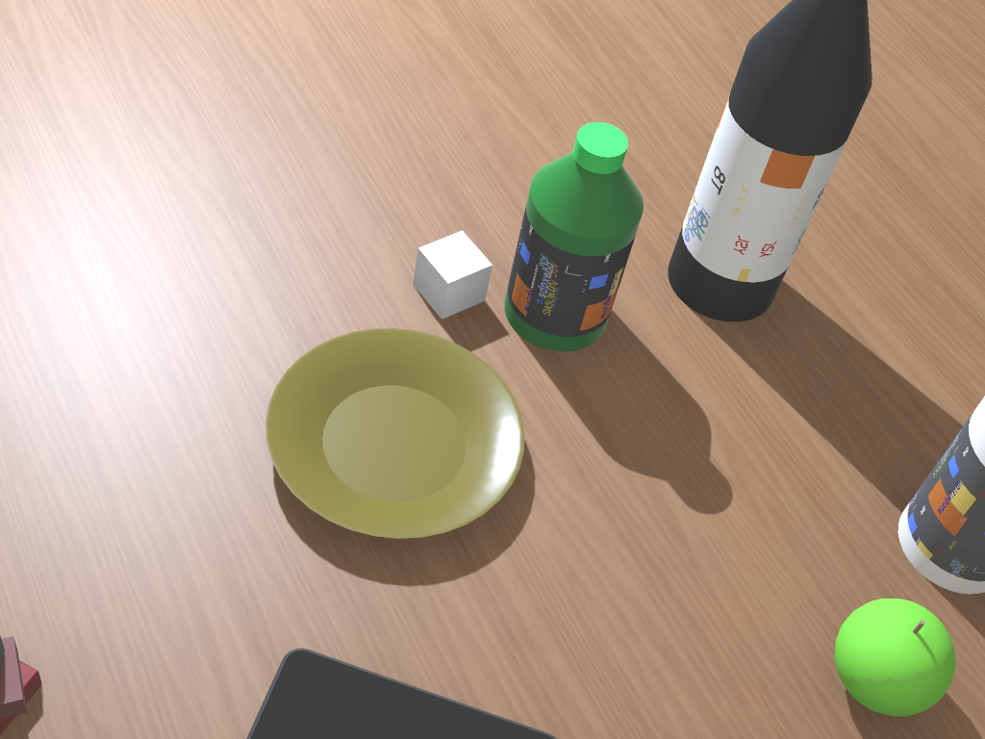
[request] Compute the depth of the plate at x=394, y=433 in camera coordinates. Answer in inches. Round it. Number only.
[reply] 31
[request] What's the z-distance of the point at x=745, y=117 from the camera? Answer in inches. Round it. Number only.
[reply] 30
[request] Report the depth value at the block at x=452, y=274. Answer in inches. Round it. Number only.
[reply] 33
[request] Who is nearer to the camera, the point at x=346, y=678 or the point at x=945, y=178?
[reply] point at x=346, y=678
